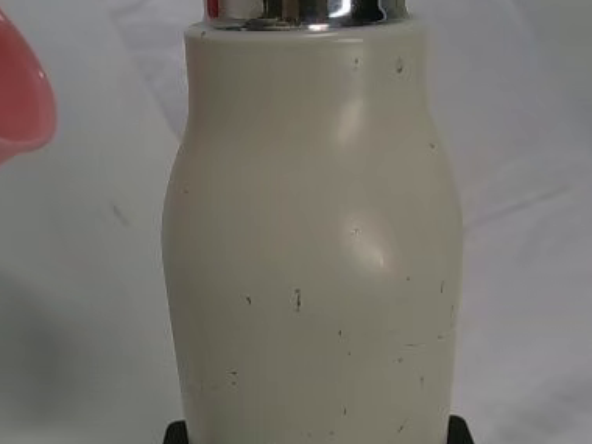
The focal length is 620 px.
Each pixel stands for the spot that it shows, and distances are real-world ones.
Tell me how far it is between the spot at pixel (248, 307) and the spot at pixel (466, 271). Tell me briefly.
Somewhere around 0.466 metres.
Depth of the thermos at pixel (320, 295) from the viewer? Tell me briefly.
Close to 0.113 metres.
